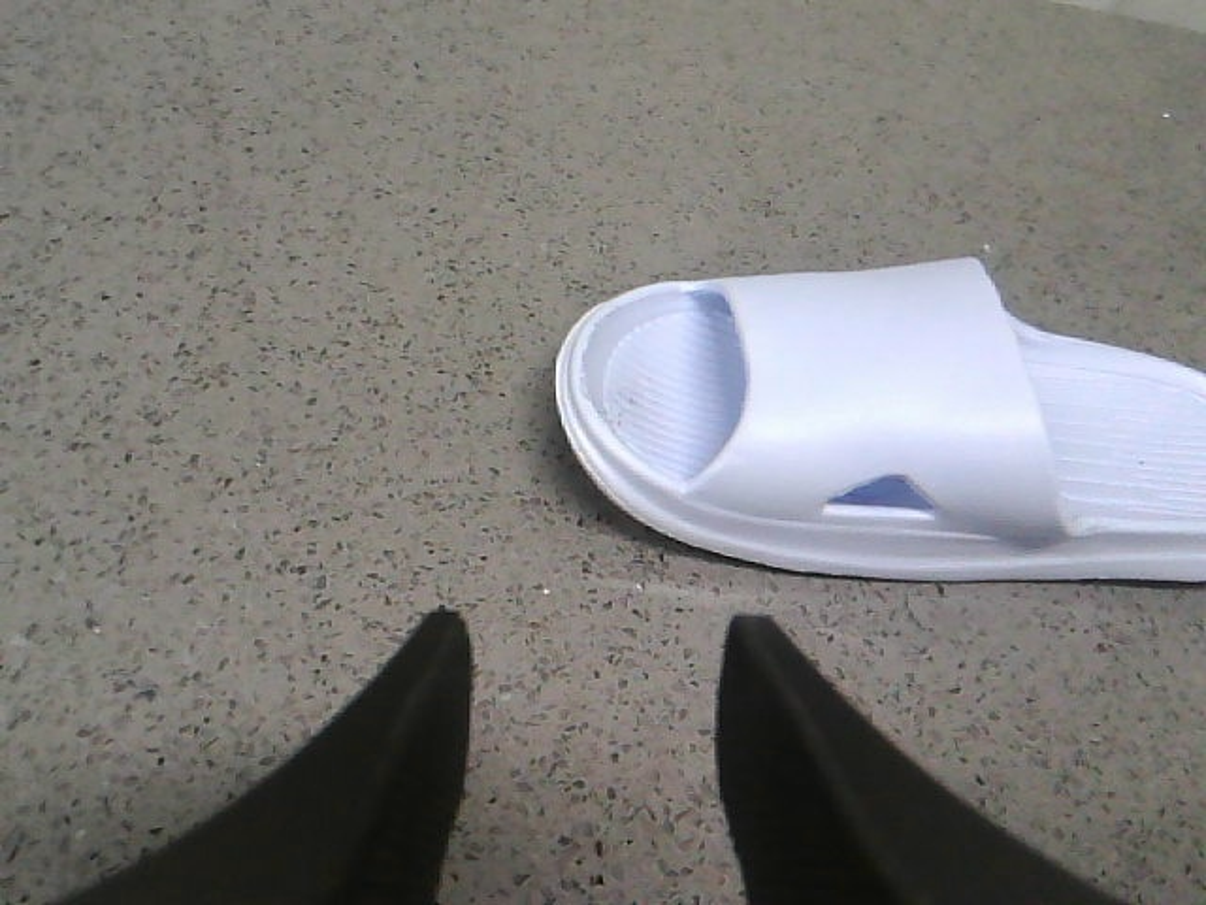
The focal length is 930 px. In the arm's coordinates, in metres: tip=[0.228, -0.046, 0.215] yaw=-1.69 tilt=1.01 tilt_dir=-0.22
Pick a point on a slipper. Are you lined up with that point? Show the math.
Slipper: pixel (869, 423)
Going straight down, the gripper lands at: (496, 865)
Error right in the image ≈ 0.084 m
Error up in the image ≈ 0.102 m
Image right, in the arm's axes = (cos(yaw), sin(yaw)) = (cos(-1.69), sin(-1.69)) = (-0.119, -0.993)
Image up, in the arm's axes = (-sin(yaw), cos(yaw)) = (0.993, -0.119)
Move = error right × image right + error up × image up = 0.084 × (-0.119, -0.993) + 0.102 × (0.993, -0.119) = (0.091, -0.096) m
New position = tip + move = (0.228, -0.046) + (0.091, -0.096) = (0.319, -0.142) m
Distance to move = √(0.091² + (-0.096)²) = 0.132 m
Lined up (within 0.02 m)? 0.132 ≥ 0.02, so no
